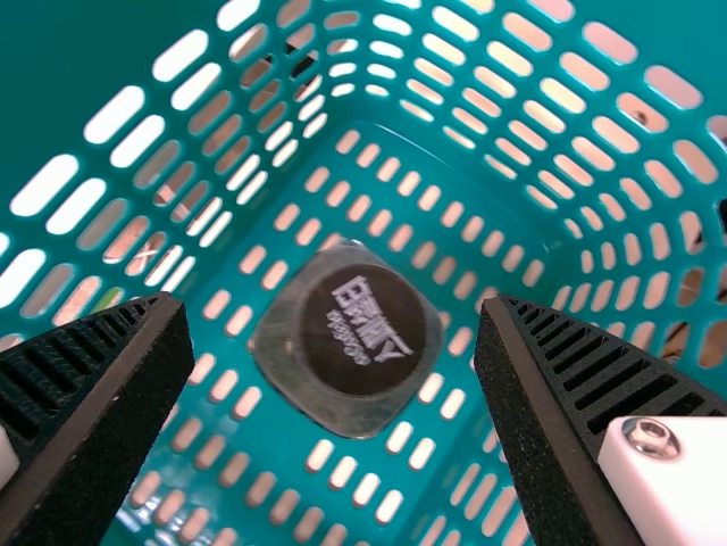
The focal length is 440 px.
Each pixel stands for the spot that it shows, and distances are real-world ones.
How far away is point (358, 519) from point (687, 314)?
0.212 metres

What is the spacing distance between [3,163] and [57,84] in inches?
1.13

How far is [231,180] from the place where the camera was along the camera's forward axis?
0.808 ft

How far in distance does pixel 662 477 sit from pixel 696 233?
0.661ft

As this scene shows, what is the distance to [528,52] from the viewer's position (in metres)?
0.224

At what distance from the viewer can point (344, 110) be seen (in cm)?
31.1

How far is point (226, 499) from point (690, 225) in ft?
0.968

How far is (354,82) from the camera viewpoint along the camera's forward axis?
0.289 metres

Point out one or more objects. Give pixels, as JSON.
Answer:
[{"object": "black-capped bottle", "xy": [302, 391]}]

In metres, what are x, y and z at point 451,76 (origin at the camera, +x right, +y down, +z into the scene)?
(0.052, -0.112, 0.262)

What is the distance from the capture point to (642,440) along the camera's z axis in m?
0.063

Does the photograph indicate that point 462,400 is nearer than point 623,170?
No

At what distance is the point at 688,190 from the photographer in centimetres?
21.5

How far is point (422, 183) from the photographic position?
32.0 cm

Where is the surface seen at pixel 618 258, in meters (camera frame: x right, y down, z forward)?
(0.149, -0.004, 0.258)

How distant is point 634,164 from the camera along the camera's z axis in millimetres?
232

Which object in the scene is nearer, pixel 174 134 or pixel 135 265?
pixel 174 134

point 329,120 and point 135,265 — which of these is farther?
point 329,120
